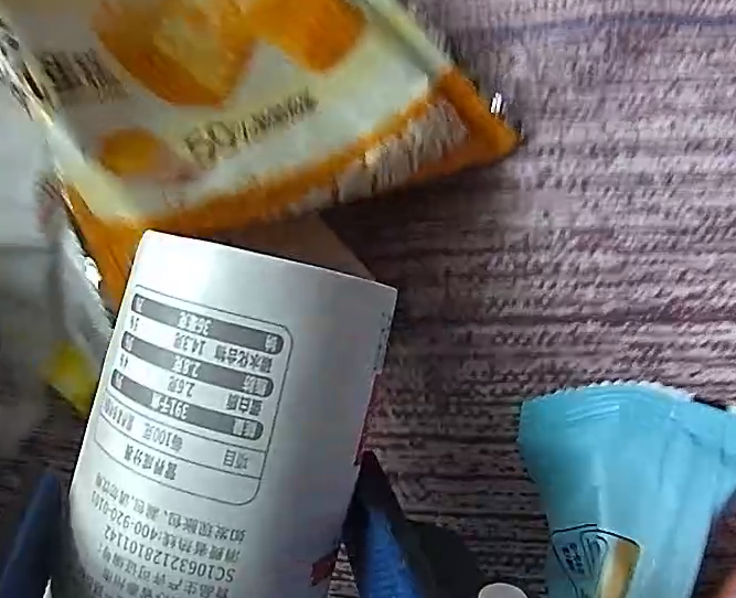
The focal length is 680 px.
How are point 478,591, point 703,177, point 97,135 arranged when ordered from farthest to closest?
1. point 703,177
2. point 97,135
3. point 478,591

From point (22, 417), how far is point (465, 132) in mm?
162

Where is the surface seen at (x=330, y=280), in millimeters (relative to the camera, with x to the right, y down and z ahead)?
(-5, -3, 96)

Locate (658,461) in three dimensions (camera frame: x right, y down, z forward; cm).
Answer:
(6.0, 3.2, 12.6)

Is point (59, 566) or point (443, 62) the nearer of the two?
point (59, 566)

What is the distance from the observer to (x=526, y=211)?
0.581ft

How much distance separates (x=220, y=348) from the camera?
3.62 inches

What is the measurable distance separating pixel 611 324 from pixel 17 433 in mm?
183

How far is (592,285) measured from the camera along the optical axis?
0.17 metres

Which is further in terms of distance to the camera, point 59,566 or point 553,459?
point 553,459

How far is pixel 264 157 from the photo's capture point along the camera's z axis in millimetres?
137

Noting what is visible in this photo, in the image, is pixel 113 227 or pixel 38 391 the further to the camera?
pixel 38 391

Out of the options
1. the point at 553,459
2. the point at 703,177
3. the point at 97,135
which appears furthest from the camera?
the point at 703,177

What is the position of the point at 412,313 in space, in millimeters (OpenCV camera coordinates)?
(12, 4, 179)

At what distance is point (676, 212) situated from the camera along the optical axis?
16.6 centimetres

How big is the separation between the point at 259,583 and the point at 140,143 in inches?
3.21

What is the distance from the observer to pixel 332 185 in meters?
0.14

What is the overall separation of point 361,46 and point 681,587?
0.14m

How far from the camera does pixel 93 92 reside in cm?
11.8

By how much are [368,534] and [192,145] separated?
0.263 ft

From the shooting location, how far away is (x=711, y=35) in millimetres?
172

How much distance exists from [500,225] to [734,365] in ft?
0.24

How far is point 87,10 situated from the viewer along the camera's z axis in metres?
0.13
